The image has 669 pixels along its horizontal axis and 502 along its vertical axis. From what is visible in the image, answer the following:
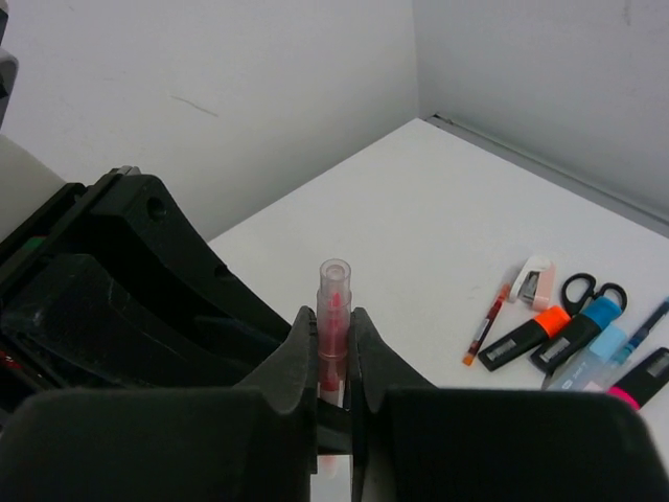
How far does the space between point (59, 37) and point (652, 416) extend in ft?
2.504

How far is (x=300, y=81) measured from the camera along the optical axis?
2.303 feet

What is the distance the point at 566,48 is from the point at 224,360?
0.629 metres

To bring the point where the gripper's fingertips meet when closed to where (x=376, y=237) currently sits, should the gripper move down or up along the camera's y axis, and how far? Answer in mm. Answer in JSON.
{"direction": "up", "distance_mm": 46}

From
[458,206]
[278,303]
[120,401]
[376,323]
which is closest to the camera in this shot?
[120,401]

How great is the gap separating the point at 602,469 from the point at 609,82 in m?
0.646

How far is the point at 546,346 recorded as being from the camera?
0.422 meters

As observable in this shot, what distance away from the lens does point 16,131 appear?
52.1 cm

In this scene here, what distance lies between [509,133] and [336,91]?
1.042 ft

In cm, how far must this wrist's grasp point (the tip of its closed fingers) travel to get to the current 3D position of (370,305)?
37.3

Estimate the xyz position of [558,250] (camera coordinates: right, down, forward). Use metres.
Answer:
(0.276, -0.004, 0.514)

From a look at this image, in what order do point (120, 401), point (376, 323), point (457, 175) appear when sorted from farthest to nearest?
point (457, 175), point (376, 323), point (120, 401)

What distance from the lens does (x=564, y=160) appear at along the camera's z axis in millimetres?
645

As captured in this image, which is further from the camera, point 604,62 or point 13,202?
point 604,62

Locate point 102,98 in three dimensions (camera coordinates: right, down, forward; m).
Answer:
(-0.323, -0.212, 0.555)

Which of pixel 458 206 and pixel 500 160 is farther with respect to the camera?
pixel 500 160

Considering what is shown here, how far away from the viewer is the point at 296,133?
0.754 m

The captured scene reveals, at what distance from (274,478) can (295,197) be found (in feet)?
2.165

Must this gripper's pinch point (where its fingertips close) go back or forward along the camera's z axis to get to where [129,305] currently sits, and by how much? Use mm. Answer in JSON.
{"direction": "back", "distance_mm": 38}

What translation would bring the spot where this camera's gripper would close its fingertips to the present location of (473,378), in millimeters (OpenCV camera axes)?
(142, 107, 282)

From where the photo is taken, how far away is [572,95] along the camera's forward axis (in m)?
0.582

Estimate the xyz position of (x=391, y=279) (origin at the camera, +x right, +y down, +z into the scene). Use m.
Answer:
(0.067, 0.034, 0.537)

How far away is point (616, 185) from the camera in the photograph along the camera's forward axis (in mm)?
591

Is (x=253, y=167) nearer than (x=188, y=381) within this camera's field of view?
No

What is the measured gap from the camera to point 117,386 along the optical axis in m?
0.106

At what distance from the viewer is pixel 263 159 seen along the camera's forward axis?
0.747 meters

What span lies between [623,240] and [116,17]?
2.281ft
